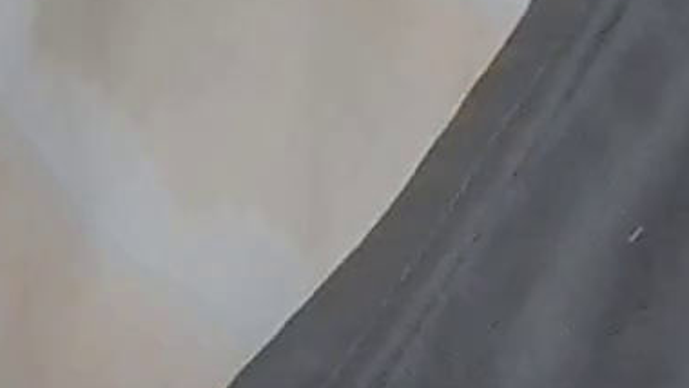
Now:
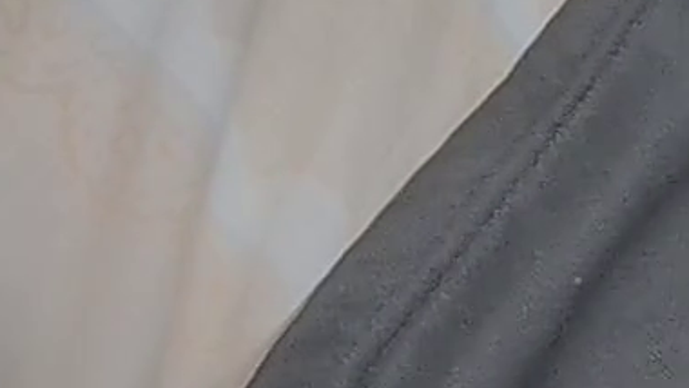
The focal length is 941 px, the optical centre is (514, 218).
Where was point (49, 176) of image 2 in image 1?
out of view
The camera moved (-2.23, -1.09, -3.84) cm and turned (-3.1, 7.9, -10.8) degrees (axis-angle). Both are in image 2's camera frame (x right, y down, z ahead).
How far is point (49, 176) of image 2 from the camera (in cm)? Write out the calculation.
Match in image 1: out of view, so can't triangulate
Depth by eye ~ 12.5 cm
